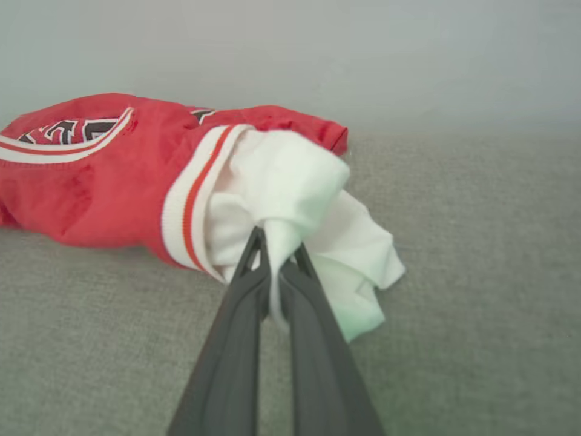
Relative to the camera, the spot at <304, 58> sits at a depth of 12 inches.
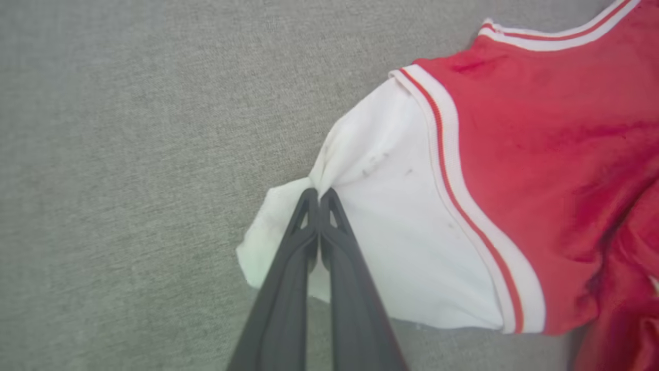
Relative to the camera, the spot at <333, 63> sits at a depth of 6 inches.
